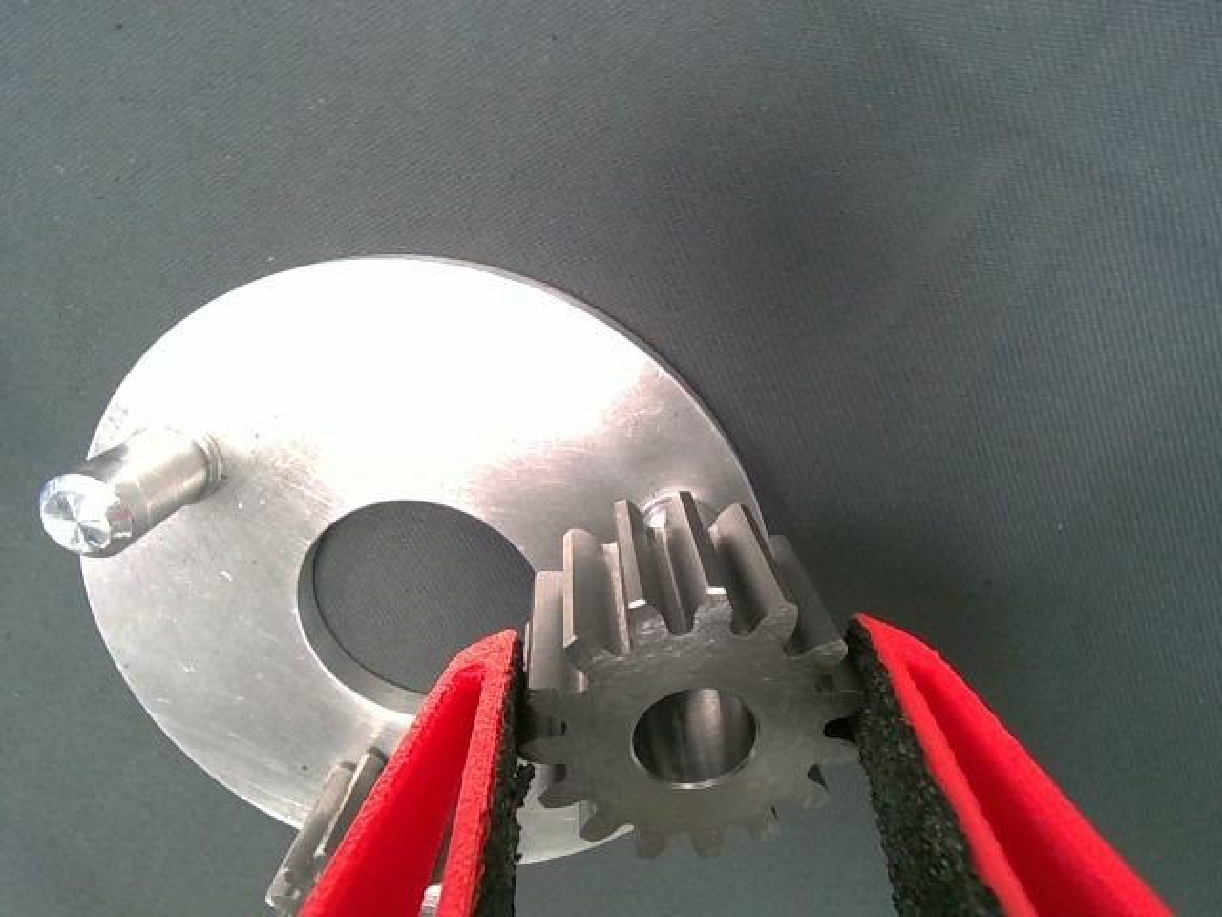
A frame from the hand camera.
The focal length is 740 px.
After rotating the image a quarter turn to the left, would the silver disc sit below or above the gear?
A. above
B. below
B
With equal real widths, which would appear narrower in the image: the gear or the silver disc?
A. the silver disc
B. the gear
A
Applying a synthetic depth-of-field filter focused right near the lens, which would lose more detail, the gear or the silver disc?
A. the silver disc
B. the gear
A
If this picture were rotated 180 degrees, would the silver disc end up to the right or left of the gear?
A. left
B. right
B
